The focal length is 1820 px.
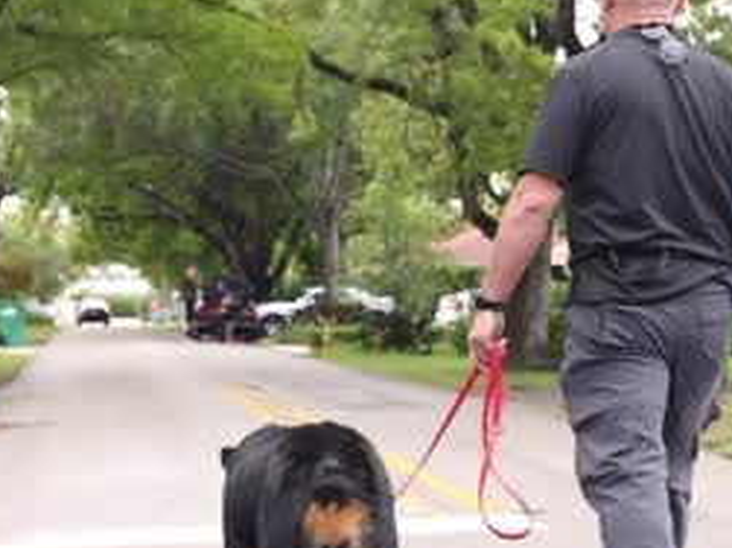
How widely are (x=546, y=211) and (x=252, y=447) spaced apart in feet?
3.49

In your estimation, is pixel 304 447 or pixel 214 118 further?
pixel 214 118

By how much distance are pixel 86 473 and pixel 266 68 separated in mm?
14886

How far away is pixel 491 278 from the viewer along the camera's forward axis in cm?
532

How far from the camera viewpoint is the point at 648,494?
507cm

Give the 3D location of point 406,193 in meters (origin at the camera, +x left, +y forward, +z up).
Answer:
(-0.95, 42.27, 1.85)

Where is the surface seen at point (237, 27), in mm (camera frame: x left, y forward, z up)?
(1895, 27505, 3668)

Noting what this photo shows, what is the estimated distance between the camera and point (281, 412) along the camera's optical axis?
20.3 metres

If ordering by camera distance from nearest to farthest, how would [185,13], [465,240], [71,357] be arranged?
1. [185,13]
2. [71,357]
3. [465,240]

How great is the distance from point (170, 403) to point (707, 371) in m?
17.4

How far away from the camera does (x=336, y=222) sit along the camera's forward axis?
171ft

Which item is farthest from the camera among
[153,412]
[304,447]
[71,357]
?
[71,357]

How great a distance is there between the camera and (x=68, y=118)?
5107cm

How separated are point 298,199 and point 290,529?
52944 millimetres

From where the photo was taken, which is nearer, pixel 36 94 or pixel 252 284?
pixel 36 94

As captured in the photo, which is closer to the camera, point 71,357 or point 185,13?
point 185,13

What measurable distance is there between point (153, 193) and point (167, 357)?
83.6 feet

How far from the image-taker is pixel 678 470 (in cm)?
540

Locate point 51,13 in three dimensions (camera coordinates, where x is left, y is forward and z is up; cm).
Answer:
(442, 2627, 367)

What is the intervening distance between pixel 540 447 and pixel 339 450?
37.7 feet

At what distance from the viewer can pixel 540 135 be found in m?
5.18

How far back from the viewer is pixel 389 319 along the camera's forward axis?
133 ft

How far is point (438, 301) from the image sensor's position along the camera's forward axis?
41.1 meters
